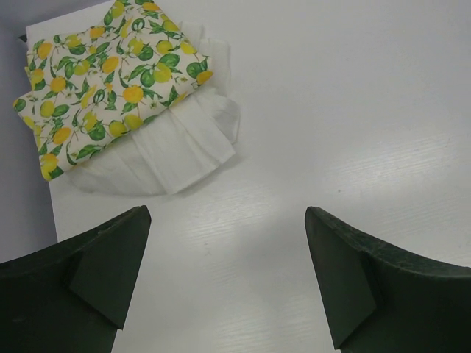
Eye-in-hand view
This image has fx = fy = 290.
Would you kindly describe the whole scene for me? A piece of fabric printed with lemons and green leaves lies partly over a plain white cloth on a pale, flat surface. Both cloths are in the upper left, and the rest of the surface is mostly empty. Two dark gripper fingers reach in from the lower left and lower right.
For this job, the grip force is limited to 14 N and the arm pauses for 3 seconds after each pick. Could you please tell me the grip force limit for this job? The grip force limit is 14 N.
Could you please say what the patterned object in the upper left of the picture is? Lemon-print fabric
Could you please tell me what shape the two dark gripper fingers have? They are angular and wedge-like, tapering toward their tips.
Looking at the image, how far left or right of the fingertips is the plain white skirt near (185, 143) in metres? Left 0.058 meters
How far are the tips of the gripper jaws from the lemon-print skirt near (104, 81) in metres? 0.279 meters
